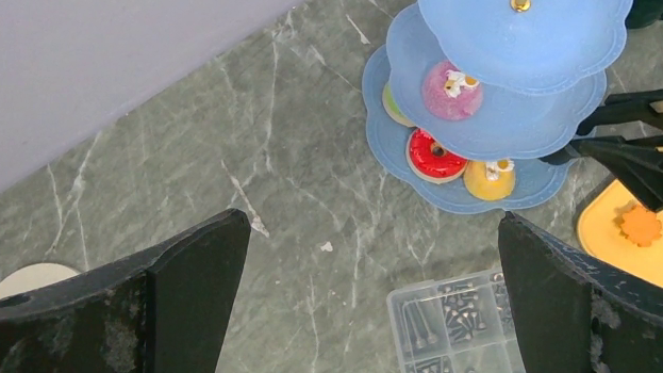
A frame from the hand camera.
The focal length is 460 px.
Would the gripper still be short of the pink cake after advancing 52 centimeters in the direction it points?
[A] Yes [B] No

B

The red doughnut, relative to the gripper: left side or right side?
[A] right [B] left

A

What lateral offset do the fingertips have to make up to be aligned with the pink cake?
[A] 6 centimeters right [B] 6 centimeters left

A

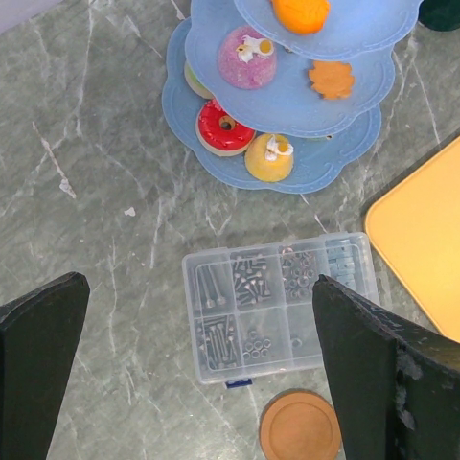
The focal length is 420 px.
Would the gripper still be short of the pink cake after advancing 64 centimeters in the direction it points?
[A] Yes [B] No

B

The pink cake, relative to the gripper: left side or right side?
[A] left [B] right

B

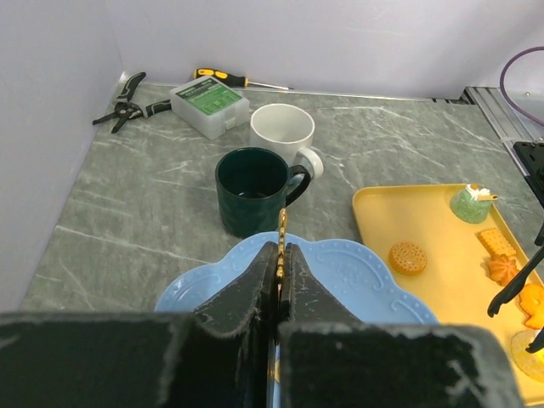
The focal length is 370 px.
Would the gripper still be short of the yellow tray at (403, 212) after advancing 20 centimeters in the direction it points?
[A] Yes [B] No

A

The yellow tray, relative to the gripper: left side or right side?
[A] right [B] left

A

